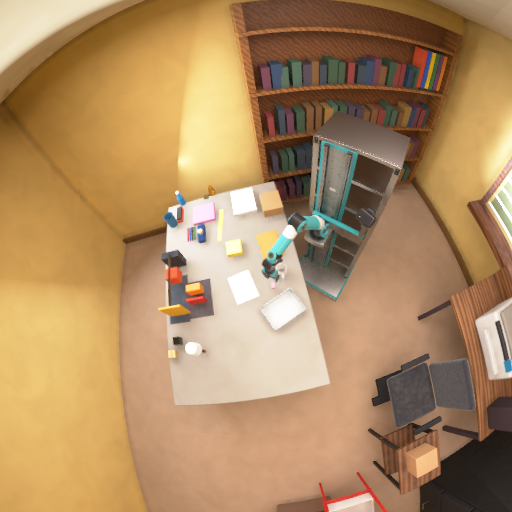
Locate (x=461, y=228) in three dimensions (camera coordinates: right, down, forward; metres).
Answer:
(2.732, -0.366, 2.156)

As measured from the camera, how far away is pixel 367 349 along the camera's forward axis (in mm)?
2045

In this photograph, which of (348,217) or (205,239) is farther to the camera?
(205,239)

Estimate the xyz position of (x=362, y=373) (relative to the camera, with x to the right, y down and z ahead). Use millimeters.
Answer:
(1083, 1195, 1940)

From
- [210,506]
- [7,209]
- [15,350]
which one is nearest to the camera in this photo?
[15,350]

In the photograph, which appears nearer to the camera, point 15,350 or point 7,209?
point 15,350

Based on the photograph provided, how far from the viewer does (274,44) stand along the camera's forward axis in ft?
4.032

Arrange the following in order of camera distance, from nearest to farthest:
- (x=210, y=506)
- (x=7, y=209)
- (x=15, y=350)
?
(x=15, y=350), (x=7, y=209), (x=210, y=506)

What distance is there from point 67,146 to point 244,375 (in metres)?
2.699

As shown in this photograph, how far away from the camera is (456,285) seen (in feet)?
7.001

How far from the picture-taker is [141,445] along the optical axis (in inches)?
70.02

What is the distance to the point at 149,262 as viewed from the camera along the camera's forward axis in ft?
9.536

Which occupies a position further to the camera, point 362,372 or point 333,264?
point 333,264

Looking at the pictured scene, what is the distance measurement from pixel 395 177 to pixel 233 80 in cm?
151.6

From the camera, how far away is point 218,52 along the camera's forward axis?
1.286m

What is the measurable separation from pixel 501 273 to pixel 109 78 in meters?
3.979

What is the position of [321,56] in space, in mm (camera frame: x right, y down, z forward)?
(545, -1659, 1334)

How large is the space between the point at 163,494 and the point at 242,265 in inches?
114.06

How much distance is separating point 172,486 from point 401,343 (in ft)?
10.029

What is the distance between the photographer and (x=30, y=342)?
114.0 centimetres

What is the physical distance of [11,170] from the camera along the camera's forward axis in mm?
1098

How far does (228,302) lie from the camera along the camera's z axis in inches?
68.19

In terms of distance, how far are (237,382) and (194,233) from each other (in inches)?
52.88
